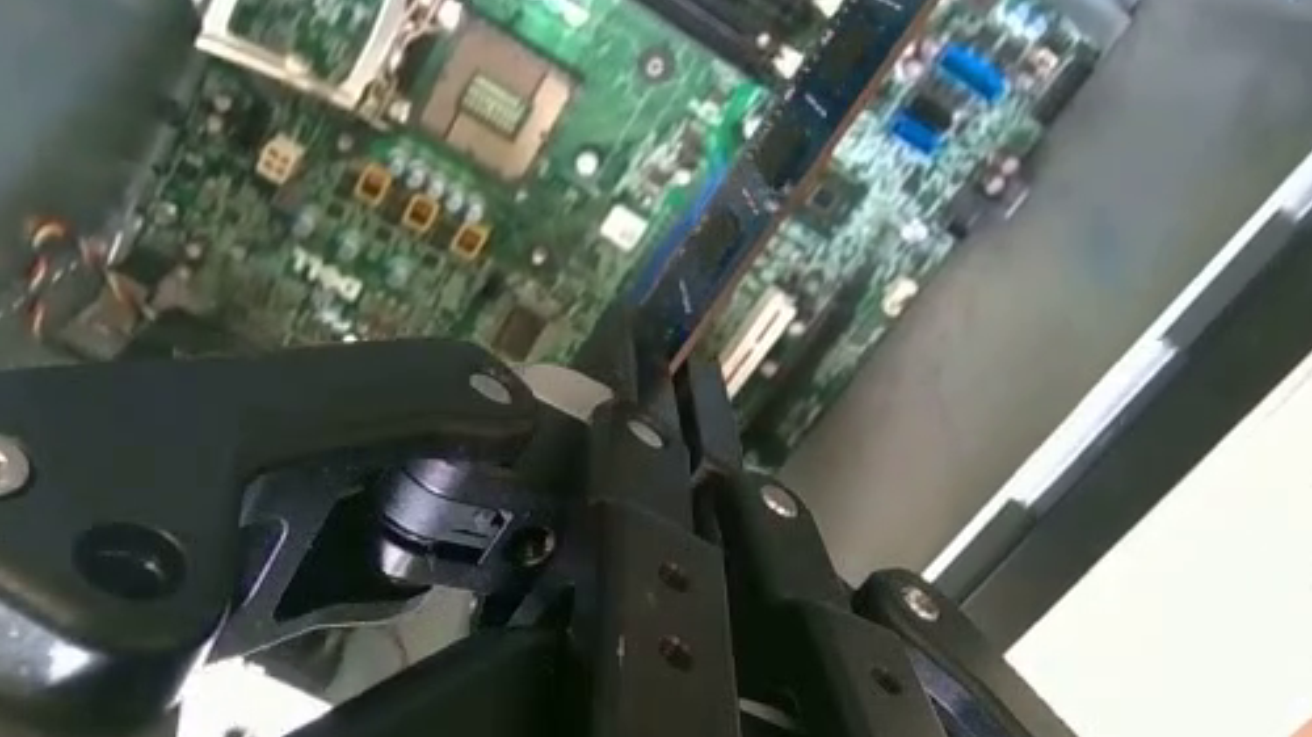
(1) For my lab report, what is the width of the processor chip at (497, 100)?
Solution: approximately 40 mm
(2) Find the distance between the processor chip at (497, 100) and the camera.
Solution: approximately 340 mm
